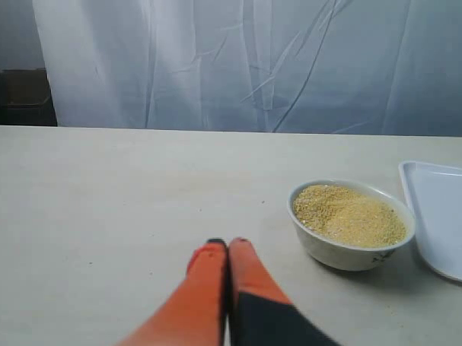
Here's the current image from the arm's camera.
- lateral move to align with the bowl at pixel (x=341, y=251): 0.109 meters right
- the bowl at pixel (x=341, y=251) forward distance from tips along the gripper's pointing direction: 0.206 meters
